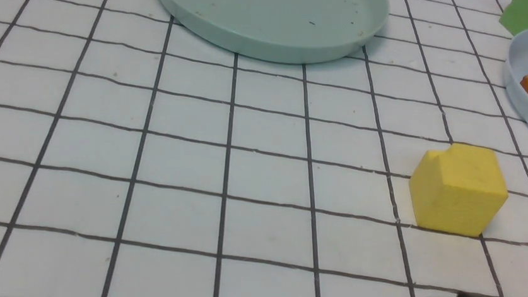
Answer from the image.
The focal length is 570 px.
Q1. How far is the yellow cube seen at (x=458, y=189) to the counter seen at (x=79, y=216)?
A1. About 18 cm.

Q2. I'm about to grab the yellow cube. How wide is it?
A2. About 5 cm.

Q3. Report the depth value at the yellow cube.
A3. About 28 cm.

